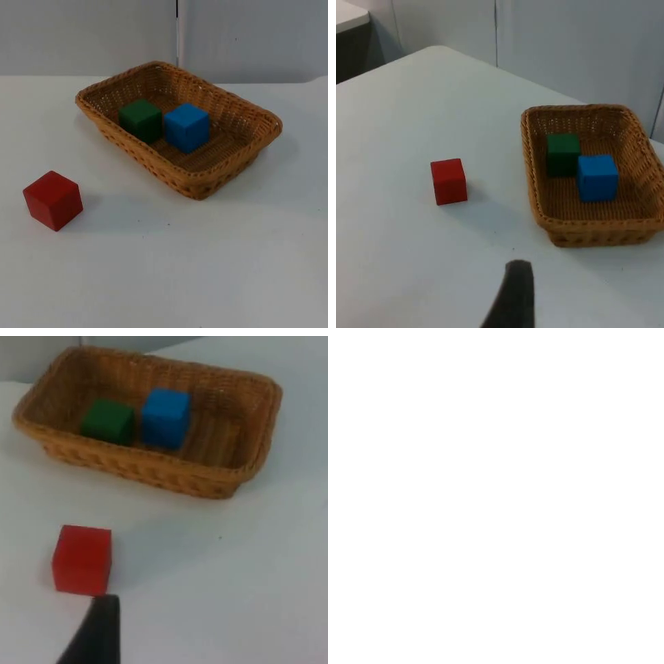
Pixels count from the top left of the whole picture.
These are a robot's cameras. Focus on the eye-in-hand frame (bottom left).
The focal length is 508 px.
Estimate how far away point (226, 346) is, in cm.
81.9
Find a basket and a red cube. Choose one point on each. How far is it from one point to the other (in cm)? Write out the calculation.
Basket: at (133, 467), depth ≈ 58.3 cm
Red cube: at (82, 559), depth ≈ 47.3 cm
Difference across the image ≈ 10.4 cm
Depth difference = 58.3 - 47.3 = 11.0 cm
Total distance = sqrt(difference across the image^2 + depth difference^2) = sqrt(10.4^2 + 11.0^2) = 15.1 cm
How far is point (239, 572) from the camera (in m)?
0.52
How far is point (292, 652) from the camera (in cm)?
45.9
